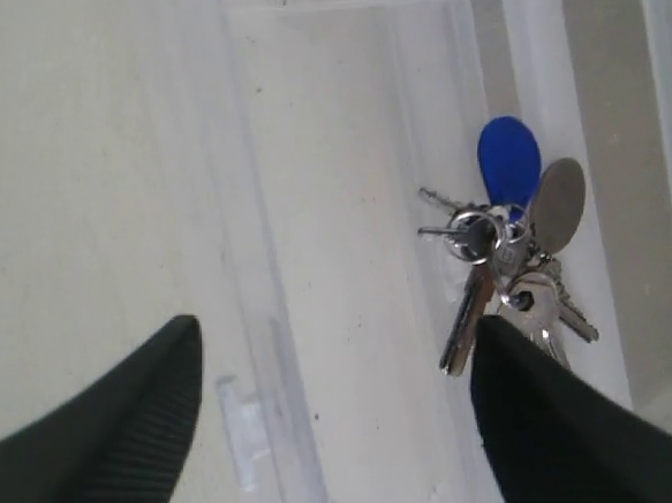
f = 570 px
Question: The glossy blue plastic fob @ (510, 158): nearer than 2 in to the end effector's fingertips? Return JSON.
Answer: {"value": false}

